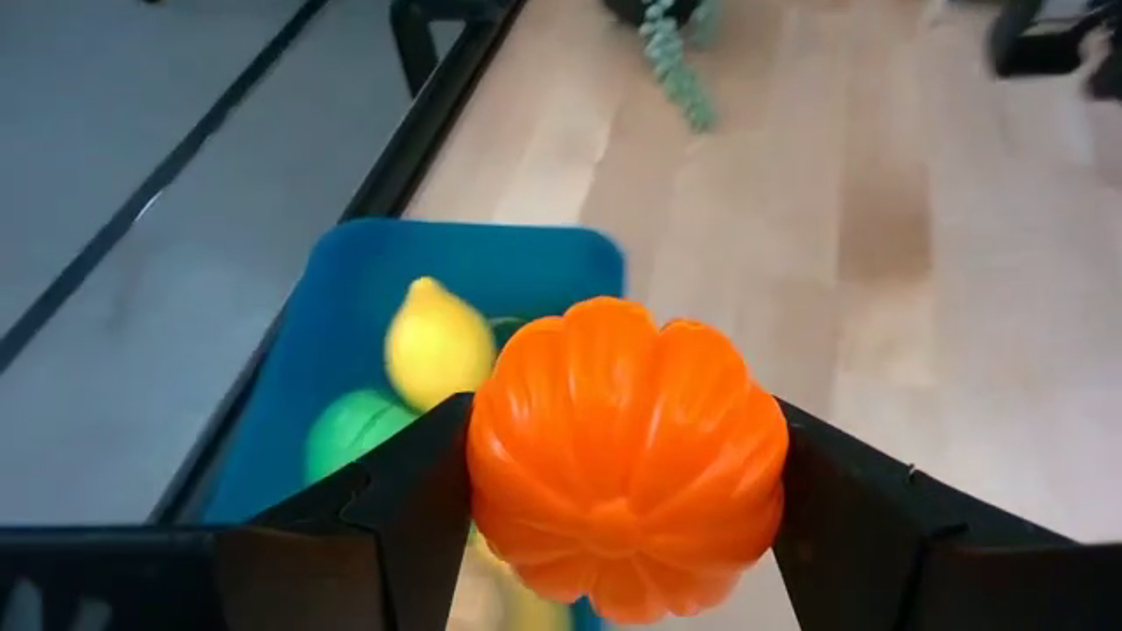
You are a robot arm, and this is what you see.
1. The ribbed orange toy fruit at [626, 460] or the yellow lemon at [435, 342], which one's closer?
The ribbed orange toy fruit
2. How wide is the ribbed orange toy fruit at [626, 460], for grasping purposes?
47 mm
3. Measure the straight-line distance from the ribbed orange toy fruit at [626, 460] to the yellow lemon at [435, 342].
158 mm
